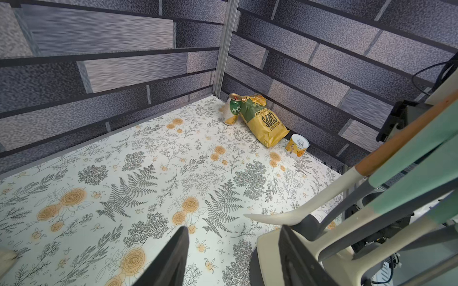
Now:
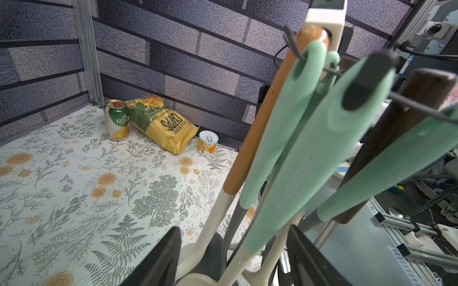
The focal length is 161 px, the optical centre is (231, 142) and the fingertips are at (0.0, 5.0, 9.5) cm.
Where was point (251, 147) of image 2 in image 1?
[400, 141]
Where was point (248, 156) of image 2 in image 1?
[394, 147]
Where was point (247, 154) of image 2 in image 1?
[393, 145]
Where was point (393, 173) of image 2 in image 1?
out of view
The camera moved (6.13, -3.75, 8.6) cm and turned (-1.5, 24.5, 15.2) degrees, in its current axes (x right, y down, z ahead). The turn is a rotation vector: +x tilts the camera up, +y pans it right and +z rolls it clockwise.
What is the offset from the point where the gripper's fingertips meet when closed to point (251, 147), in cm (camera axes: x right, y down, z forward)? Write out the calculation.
In image 1: (400, 141)
Lens distortion: small
With the camera's turn undone = (400, 141) rotated by (1.5, -24.5, -15.2) degrees = (292, 112)
Parallax in x = 292 − 251 = 41 px
Pixels from centre = 292 − 231 = 61 px
Depth = (focal length × move right − pixels from centre × move ahead) / parallax = (161 × 6.13 − 61 × 8.6) / 41 = (986.93 − 524.6) / 41 = 462.33 / 41 = 11.3 cm
Right of the camera = (x − centre x) × depth / focal length = (251 − 231) × 11.3 / 161 = 1.4 cm
Down from the camera = (y − centre y) × depth / focal length = (147 − 142) × 11.3 / 161 = 0.4 cm
Offset = (right, down, depth) − fingertips = (1.4, 0.4, 11.3) − (0.0, 5.0, 9.5) = (1.4, -4.6, 1.8) cm
Between the fingers? no
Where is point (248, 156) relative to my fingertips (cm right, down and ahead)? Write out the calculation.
In image 1: (394, 147)
Lens distortion: small
With the camera's turn undone = (394, 147) rotated by (1.5, -24.5, -15.2) degrees = (290, 117)
Parallax in x = 290 − 248 = 42 px
Pixels from centre = 290 − 231 = 59 px
Depth = (focal length × move right − pixels from centre × move ahead) / parallax = (161 × 6.13 − 59 × 8.6) / 42 = (986.93 − 507.4) / 42 = 479.53 / 42 = 11.4 cm
Right of the camera = (x − centre x) × depth / focal length = (248 − 231) × 11.4 / 161 = 1.2 cm
Down from the camera = (y − centre y) × depth / focal length = (156 − 142) × 11.4 / 161 = 1.0 cm
Offset = (right, down, depth) − fingertips = (1.2, 1.0, 11.4) − (0.0, 5.0, 9.5) = (1.2, -4.0, 1.9) cm
Between the fingers? no
